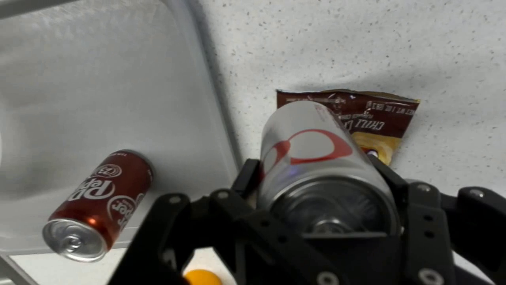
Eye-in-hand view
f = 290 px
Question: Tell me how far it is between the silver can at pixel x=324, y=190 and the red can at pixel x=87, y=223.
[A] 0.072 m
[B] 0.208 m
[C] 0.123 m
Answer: B

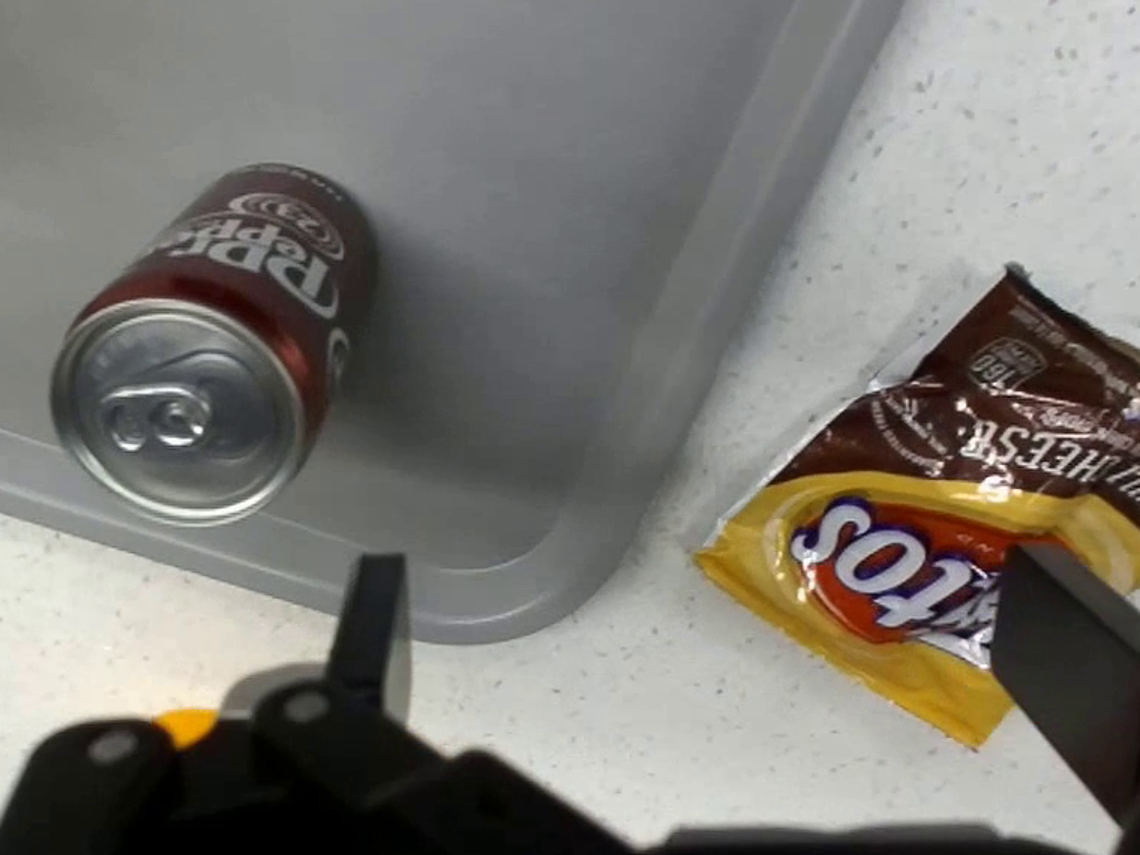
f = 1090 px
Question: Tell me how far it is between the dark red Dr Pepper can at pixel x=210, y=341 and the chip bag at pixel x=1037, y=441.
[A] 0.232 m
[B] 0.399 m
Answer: A

